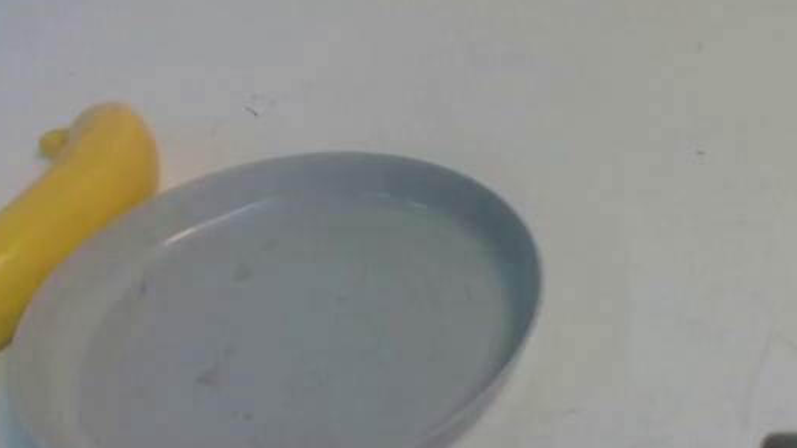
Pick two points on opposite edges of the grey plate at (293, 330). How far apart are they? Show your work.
Physical size ≈ 18.6 cm
Opposite edges: (19, 415), (538, 257)
Size in the image = √((538 - 19)² + (415 - 257)²) = 543 px
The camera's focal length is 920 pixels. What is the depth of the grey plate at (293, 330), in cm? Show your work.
Distance from the camera = focal length · physical size / size in the image = 920 · 18.6 / 543 = 31.5 cm
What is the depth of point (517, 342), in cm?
31.9
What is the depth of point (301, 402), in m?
0.31
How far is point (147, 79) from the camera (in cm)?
49.6
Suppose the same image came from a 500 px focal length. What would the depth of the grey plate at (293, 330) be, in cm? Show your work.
Distance from the camera = focal length · physical size / size in the image = 500 · 18.6 / 543 = 17.1 cm
